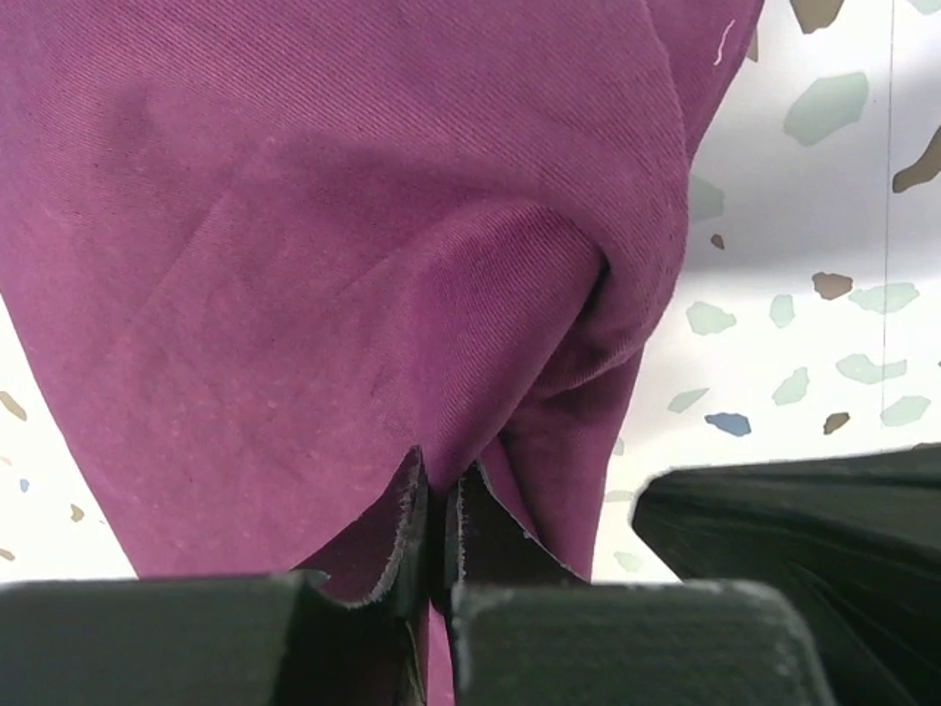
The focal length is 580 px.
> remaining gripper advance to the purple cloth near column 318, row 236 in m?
0.023 m.
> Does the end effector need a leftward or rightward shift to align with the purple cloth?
Going by the photo, left.
